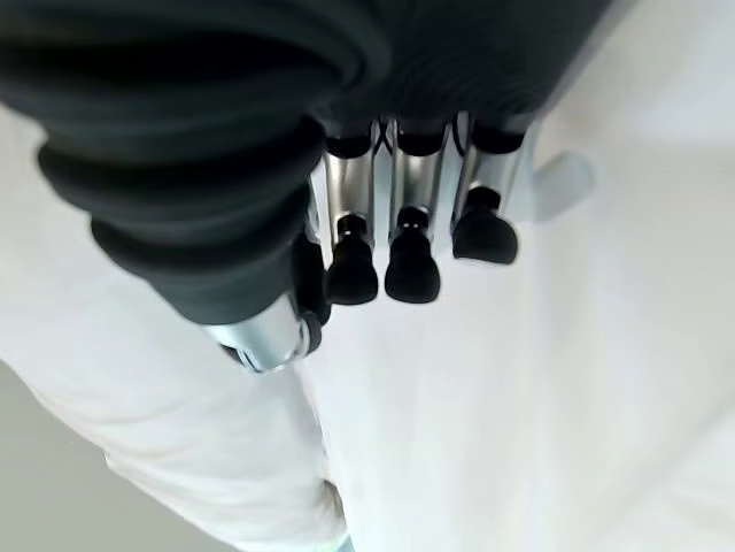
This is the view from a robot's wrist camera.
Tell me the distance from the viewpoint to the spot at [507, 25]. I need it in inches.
Estimated at 2.6 inches.
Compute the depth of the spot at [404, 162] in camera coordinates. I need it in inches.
Roughly 4.7 inches from the viewpoint.
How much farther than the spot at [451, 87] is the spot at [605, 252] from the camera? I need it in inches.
By about 2.4 inches.
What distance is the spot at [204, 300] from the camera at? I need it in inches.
3.1 inches, roughly.
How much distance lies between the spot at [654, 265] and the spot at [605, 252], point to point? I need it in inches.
roughly 0.6 inches
